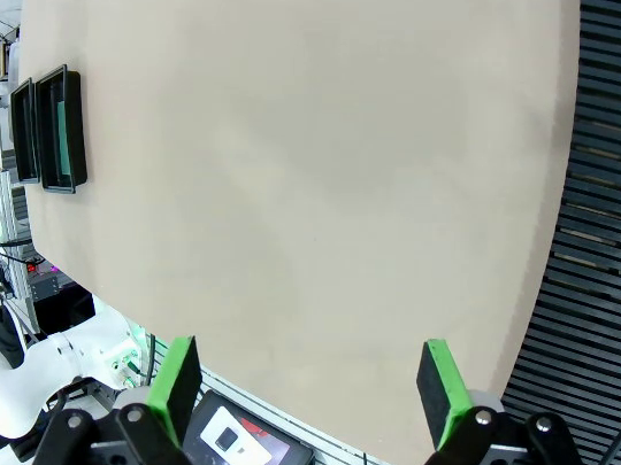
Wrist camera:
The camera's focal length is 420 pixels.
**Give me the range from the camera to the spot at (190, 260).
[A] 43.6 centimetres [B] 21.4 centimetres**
A

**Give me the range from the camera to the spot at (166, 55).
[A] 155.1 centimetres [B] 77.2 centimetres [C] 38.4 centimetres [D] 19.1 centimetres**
C

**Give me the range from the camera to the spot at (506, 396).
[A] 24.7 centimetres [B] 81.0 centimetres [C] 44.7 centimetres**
A

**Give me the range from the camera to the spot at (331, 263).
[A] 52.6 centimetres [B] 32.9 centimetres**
B

